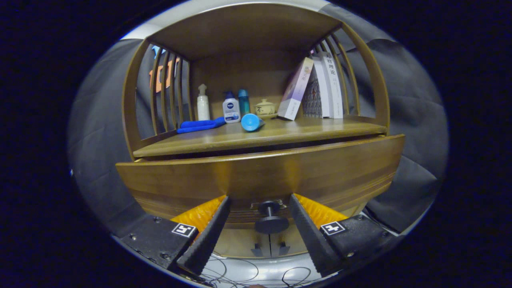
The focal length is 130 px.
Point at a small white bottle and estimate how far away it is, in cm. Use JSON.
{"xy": [231, 109], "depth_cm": 44.0}
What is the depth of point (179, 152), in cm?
16.3
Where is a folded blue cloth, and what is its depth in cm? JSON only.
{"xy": [200, 125], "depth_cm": 35.6}
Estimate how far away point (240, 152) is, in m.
0.16
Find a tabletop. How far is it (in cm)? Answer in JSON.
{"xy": [280, 136], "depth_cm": 16.5}
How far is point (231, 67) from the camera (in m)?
0.42
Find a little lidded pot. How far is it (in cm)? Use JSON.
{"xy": [265, 108], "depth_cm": 41.0}
